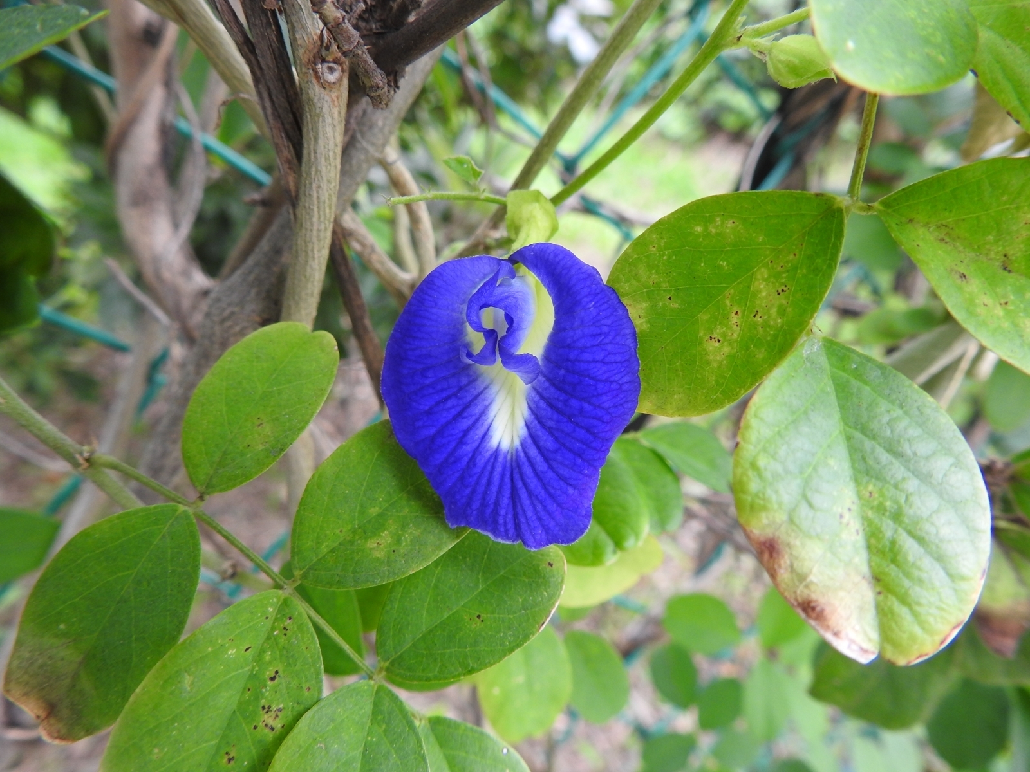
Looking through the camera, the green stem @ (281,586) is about 13 cm away.
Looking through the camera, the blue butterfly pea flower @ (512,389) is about 12 cm away.
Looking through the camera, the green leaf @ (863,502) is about 11 cm away.
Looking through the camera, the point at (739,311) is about 12 cm away.
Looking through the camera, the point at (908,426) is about 12 cm away.
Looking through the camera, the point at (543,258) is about 11 cm away.
